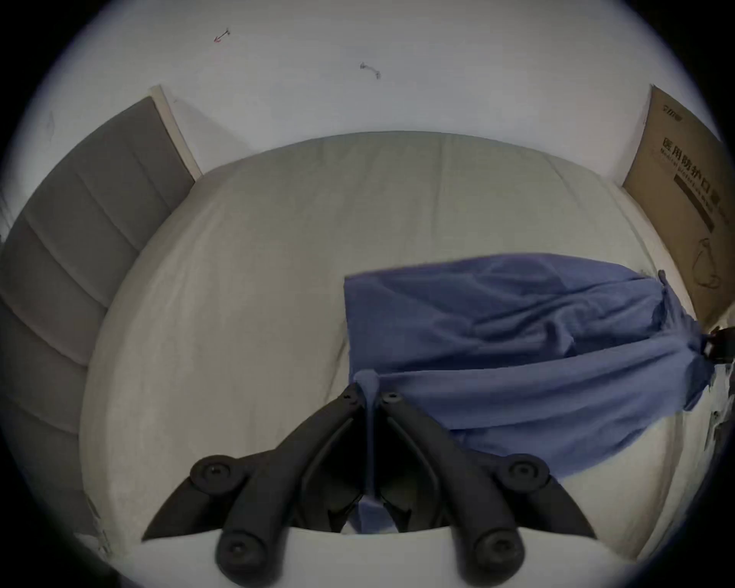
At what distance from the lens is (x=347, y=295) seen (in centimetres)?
17.9

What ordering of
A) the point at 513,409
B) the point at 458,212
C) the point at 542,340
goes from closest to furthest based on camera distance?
the point at 513,409
the point at 542,340
the point at 458,212

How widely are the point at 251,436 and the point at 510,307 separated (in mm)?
228

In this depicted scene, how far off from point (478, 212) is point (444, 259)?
3.73 inches

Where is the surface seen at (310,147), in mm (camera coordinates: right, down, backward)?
(-128, -328, -404)

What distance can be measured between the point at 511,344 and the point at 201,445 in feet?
0.88

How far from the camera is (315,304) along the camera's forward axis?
0.18 meters

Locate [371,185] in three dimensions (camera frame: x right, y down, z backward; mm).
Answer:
(5, -149, -273)

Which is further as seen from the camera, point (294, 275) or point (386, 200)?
point (386, 200)

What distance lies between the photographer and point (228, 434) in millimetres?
125

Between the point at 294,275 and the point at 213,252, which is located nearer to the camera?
the point at 294,275

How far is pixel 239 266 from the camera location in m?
0.22

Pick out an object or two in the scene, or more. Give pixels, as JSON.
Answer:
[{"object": "grey padded headboard", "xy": [78, 239]}]

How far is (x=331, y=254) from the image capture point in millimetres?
209

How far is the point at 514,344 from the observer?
0.14 m

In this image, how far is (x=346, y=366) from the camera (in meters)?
0.15

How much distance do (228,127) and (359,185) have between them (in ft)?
1.71

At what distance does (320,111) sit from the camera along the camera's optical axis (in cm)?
40.7
